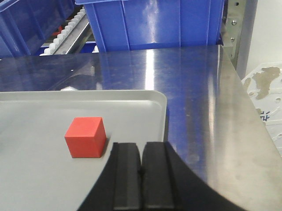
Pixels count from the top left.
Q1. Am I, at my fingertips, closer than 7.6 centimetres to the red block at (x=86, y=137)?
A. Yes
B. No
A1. B

